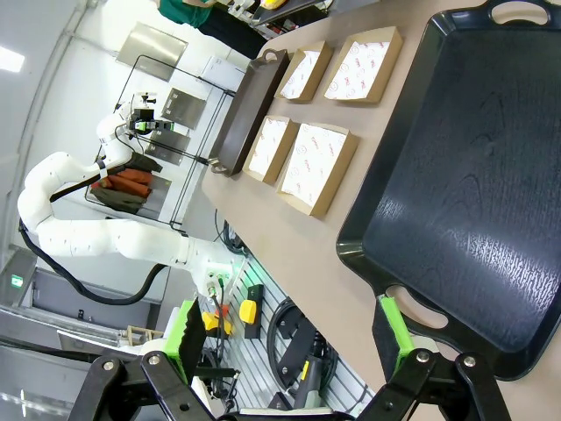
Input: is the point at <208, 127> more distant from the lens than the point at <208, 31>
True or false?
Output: True
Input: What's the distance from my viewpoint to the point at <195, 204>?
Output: 407.7 cm
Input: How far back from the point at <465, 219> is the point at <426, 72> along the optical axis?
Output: 8.2 cm
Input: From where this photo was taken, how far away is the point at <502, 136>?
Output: 27.2 cm
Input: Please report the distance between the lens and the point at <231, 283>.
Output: 99.3 cm
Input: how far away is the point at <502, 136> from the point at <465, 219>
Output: 10.1 cm
